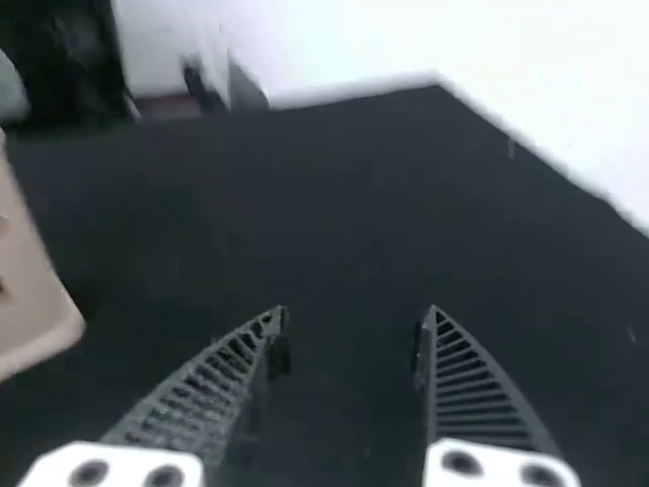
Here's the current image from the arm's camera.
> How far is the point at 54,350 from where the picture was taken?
0.288 m.
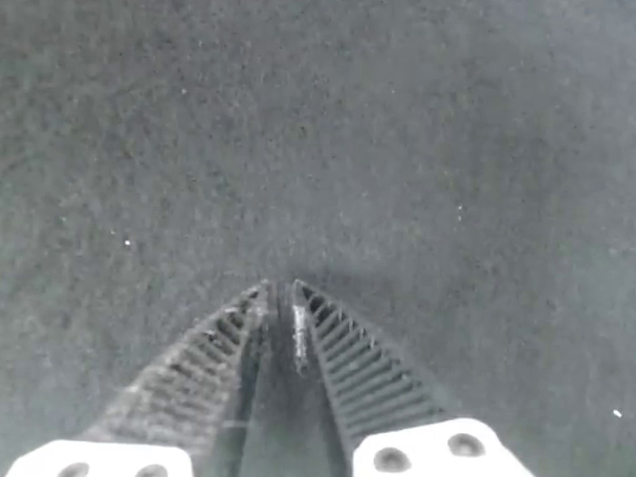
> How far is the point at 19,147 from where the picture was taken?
0.125 m.
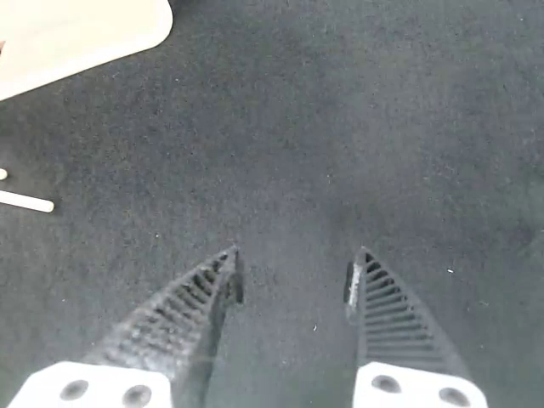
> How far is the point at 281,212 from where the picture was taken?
0.204 m.
